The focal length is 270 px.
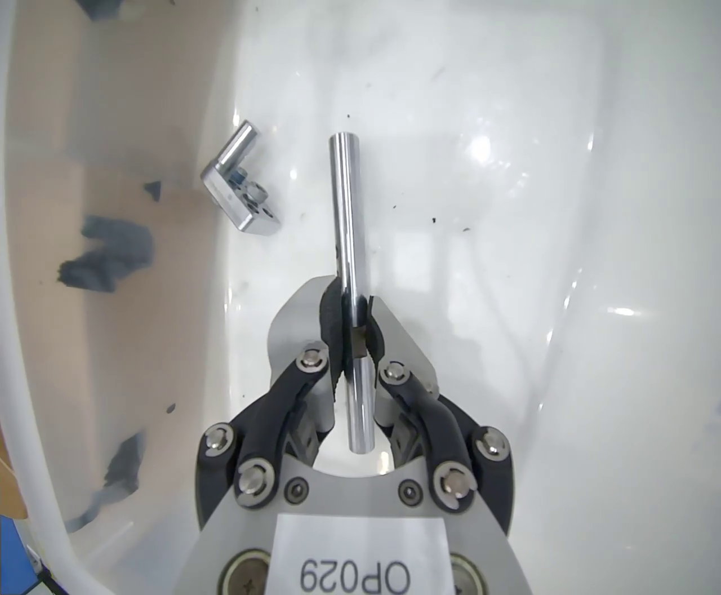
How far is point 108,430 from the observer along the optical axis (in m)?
0.111

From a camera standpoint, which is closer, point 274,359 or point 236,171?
point 274,359

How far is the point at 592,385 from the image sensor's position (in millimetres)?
116

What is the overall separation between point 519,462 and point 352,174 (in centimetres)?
16.0

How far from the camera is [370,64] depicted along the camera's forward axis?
0.389 feet

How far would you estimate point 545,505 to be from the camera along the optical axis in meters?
0.130

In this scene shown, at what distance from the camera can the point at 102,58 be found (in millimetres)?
86

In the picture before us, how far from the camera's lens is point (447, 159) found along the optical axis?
0.117 meters

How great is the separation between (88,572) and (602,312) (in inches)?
9.69

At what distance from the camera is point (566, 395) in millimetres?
119

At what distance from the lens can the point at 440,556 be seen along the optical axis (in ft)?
0.158

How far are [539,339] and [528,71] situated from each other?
113mm

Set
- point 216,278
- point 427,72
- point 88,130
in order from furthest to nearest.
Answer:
point 216,278 → point 427,72 → point 88,130

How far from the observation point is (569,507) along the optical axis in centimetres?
12.7

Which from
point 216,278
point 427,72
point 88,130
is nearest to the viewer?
point 88,130

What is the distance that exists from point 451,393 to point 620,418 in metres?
0.076

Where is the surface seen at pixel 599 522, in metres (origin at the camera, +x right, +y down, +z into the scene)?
(0.129, 0.113, 0.124)

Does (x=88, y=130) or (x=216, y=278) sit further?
(x=216, y=278)

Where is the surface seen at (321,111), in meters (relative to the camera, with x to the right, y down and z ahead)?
(-0.014, -0.092, 0.128)

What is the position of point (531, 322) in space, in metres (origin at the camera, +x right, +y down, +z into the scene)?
(0.081, 0.009, 0.119)

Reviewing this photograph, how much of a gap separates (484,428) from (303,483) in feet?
0.167

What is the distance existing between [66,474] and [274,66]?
0.205 metres

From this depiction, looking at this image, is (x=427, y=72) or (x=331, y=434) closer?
(x=427, y=72)
